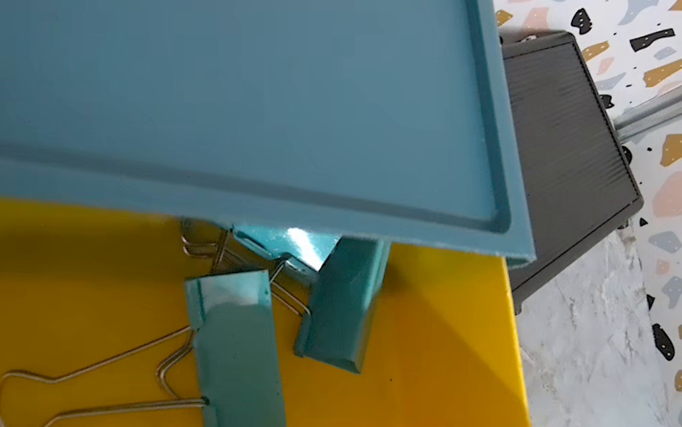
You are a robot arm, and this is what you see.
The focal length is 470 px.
Which has more distance from the camera: the point at <554, 363> or the point at <31, 34>?
point at <554, 363>
Depth reading at the point at <564, 295>, in millimetres? Number only.
548
How far off is the point at <512, 67> from the point at <52, 44>, in millimetres? Number only.
461
Which of these is closer to the viewer: the point at <152, 201> or the point at <553, 61>?
point at <152, 201>
What depth does the camera see the point at <512, 67> at, in millimetres? Number only.
484
